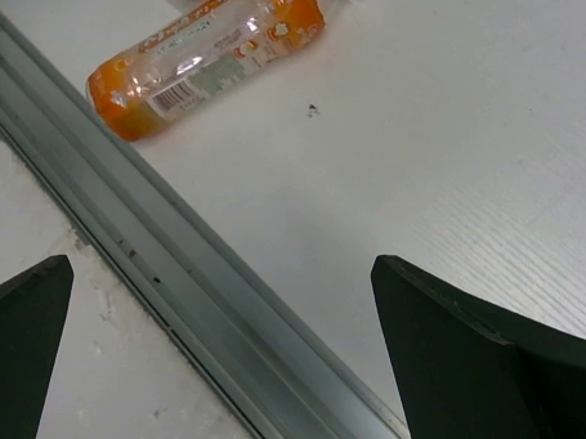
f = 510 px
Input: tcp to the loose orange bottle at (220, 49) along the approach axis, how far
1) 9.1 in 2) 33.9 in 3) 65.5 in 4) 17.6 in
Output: 1
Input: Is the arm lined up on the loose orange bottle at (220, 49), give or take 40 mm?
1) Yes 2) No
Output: 2
